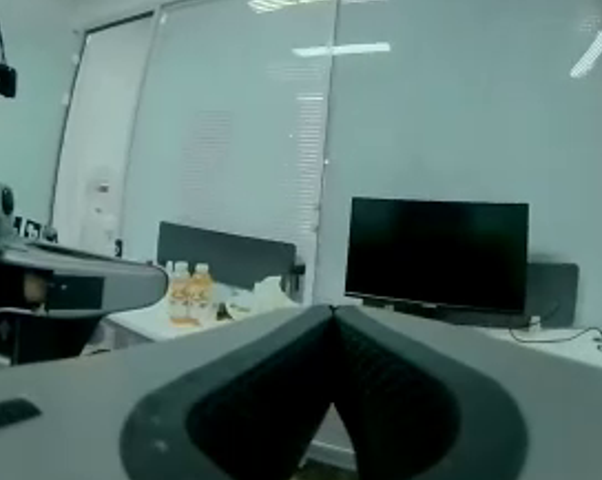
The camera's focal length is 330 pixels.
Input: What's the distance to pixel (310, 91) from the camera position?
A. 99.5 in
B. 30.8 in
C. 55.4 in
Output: C. 55.4 in
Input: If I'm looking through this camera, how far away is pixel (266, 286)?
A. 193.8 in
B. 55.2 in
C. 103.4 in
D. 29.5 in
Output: B. 55.2 in
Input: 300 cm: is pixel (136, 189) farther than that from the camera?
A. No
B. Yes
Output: A. No
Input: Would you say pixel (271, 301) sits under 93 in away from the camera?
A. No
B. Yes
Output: B. Yes
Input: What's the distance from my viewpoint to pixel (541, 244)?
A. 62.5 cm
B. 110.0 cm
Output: B. 110.0 cm
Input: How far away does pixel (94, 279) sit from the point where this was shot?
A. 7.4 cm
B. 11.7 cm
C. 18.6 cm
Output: C. 18.6 cm
